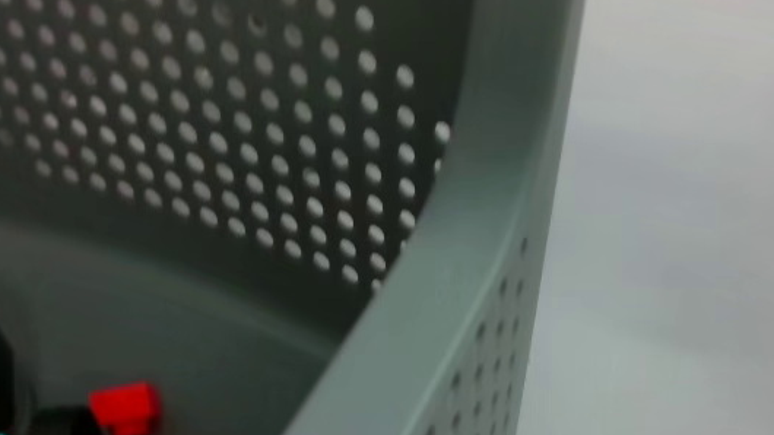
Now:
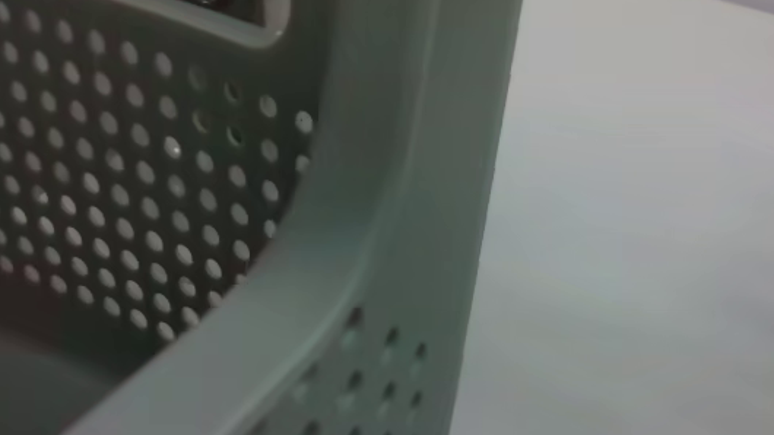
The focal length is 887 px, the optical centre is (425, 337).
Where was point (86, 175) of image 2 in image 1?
[144, 83]
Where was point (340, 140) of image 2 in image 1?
[484, 93]
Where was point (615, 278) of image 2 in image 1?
[655, 120]
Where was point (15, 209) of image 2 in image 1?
[75, 120]
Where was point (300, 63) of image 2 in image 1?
out of view
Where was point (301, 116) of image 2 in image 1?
[359, 9]
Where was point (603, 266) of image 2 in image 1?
[642, 109]
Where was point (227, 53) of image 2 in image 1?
out of view
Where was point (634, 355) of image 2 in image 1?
[680, 198]
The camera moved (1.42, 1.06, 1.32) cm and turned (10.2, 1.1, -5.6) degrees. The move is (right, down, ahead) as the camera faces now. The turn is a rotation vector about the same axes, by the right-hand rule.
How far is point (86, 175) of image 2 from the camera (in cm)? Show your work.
Same point in image 1: (144, 83)
Lens distortion: small
Without the rotation = (144, 83) rotated by (-10.2, -1.1, 5.6) degrees = (154, 220)
Parallax in x = 154 - 86 = 68 px
Pixels from centre = 154 - 425 = -271 px
Depth = (focal length × move right - pixels from centre × move ahead) / parallax = (887 × 1.42 - (-271) × 1.32) / 68 = (1259.54 - (-357.72)) / 68 = 1617.26 / 68 = 23.8 cm
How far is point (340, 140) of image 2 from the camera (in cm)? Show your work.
Same point in image 1: (484, 93)
Lens distortion: small
Without the rotation = (484, 93) rotated by (-10.2, -1.1, 5.6) degrees = (481, 262)
Parallax in x = 481 - 340 = 141 px
Pixels from centre = 481 - 425 = 56 px
Depth = (focal length × move right - pixels from centre × move ahead) / parallax = (887 × 1.42 - 56 × 1.32) / 141 = (1259.54 - 73.92) / 141 = 1185.62 / 141 = 8.4 cm
